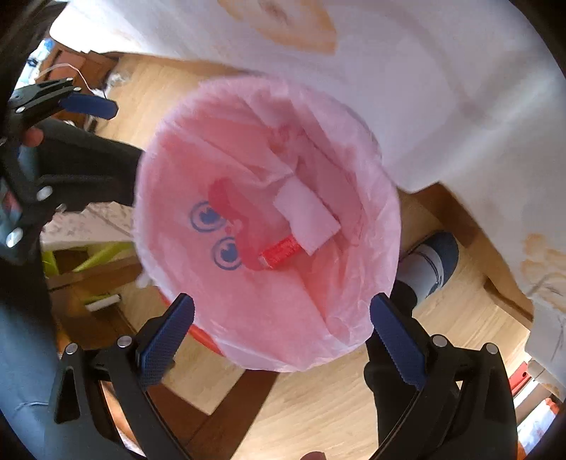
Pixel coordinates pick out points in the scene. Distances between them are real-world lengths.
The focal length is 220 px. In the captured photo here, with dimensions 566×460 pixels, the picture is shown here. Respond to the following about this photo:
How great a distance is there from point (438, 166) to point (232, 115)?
0.674 feet

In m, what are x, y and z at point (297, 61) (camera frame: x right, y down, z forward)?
(0.011, -0.111, 0.106)

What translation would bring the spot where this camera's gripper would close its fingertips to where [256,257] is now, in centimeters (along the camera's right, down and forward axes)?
(-4.0, 0.0, 23.3)

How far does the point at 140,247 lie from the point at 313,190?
0.883 feet

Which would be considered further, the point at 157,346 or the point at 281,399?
the point at 281,399

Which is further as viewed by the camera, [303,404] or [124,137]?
[124,137]

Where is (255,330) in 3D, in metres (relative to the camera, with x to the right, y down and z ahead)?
(-0.030, 0.117, 0.250)

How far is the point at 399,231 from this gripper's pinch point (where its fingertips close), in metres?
0.096

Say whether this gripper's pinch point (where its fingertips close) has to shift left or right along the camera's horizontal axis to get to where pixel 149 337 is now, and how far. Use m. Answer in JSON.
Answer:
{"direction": "left", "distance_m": 0.052}

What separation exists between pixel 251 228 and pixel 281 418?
0.662m

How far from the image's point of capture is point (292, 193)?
0.339 metres

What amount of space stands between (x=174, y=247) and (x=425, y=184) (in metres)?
0.298

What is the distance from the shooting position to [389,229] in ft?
0.473

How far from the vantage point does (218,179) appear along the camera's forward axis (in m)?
0.322

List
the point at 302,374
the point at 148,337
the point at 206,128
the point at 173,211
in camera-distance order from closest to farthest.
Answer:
the point at 148,337 → the point at 206,128 → the point at 173,211 → the point at 302,374

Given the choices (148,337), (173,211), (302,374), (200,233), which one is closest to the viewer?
(148,337)

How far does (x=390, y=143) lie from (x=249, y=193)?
0.881 ft

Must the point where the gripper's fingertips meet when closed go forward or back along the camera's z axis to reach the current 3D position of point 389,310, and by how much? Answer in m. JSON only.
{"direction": "back", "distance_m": 0.042}

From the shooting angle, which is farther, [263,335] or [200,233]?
[200,233]

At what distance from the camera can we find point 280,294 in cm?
30.4

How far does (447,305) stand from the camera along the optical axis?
382 millimetres

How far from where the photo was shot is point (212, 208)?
0.339 meters

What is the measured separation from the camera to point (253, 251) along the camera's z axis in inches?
14.38

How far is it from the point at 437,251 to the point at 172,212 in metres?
0.469

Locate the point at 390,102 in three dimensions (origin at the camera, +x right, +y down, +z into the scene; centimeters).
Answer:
(5.1, -6.2, 7.8)

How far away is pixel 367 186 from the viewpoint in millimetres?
148

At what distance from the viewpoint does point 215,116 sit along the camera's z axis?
8.13 inches
